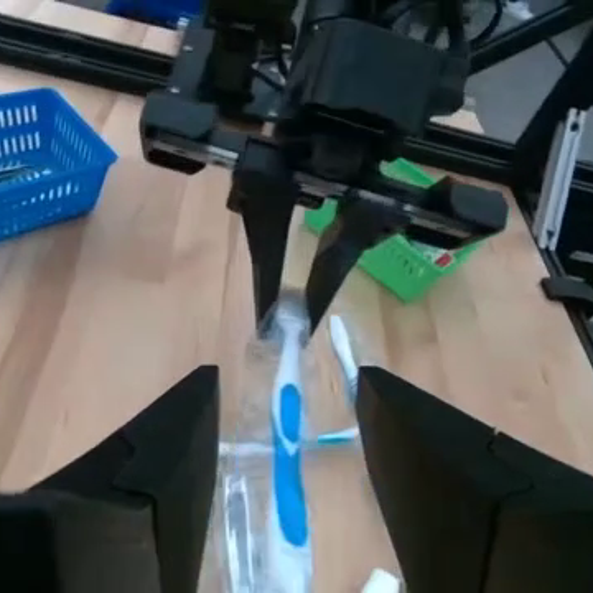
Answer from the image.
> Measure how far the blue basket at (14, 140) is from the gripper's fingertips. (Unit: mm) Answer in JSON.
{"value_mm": 433}
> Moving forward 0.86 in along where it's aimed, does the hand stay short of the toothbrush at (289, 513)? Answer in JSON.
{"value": true}
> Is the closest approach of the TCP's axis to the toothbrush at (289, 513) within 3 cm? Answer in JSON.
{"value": false}
